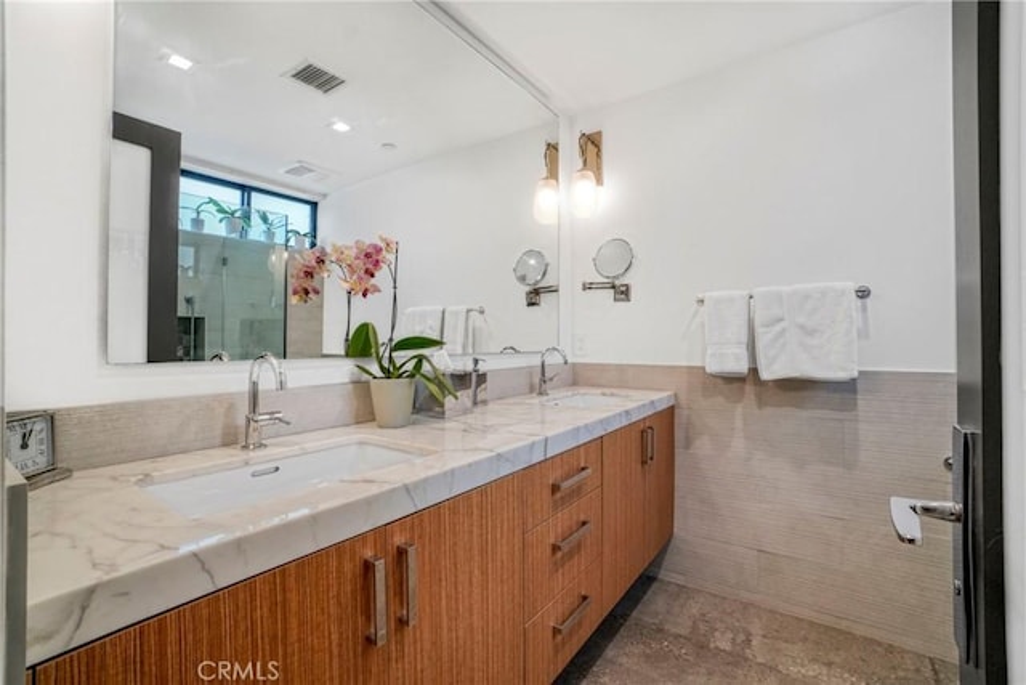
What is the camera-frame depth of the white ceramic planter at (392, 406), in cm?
133.0
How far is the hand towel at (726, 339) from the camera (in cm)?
186.2
